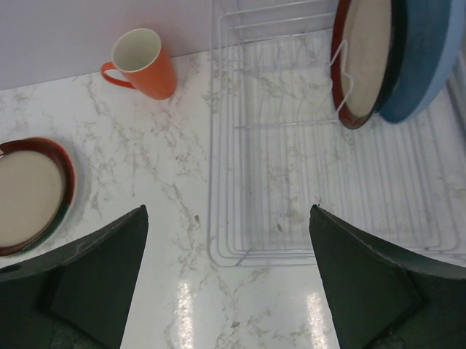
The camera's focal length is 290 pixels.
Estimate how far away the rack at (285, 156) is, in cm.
44.7
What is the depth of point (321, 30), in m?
0.511
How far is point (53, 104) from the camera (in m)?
0.571
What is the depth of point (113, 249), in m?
0.106
